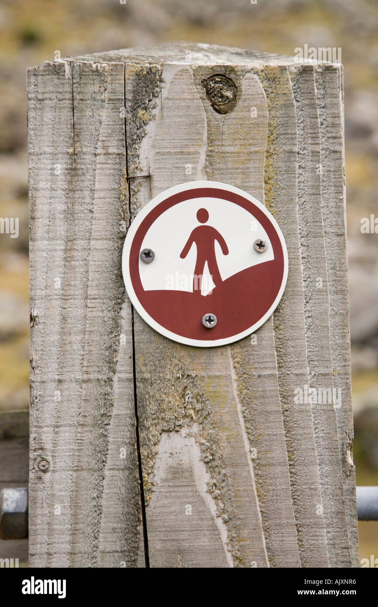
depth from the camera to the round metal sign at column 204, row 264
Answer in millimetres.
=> approx. 341 mm
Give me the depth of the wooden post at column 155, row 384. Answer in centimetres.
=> approx. 33.7 cm
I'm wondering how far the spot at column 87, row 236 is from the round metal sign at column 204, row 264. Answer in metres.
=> approx. 0.057 m
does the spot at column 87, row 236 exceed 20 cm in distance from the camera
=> yep
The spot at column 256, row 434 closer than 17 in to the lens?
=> yep
